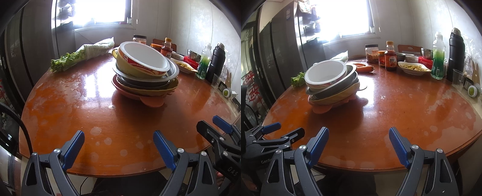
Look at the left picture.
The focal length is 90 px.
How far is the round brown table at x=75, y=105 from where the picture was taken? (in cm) 18 centimeters.
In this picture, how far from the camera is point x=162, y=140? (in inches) 3 inches.
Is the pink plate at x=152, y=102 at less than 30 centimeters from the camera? Yep.
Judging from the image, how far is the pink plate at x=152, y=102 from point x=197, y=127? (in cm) 12 centimeters.
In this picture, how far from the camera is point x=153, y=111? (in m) 0.17 meters.
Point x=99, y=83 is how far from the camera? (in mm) 243 millimeters.
